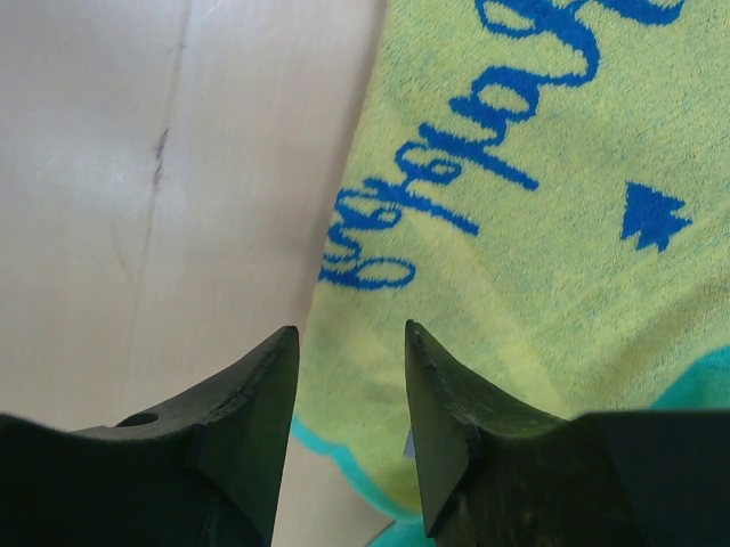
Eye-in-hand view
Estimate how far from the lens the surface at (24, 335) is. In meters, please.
About 0.177m from the camera.

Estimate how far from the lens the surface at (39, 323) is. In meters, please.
About 0.176m from the camera.

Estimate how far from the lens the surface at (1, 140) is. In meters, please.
About 0.148m from the camera.

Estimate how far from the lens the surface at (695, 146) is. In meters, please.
About 0.177m from the camera.

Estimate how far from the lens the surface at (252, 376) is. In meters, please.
About 0.099m from the camera.

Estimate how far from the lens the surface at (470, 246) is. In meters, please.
About 0.184m from the camera.

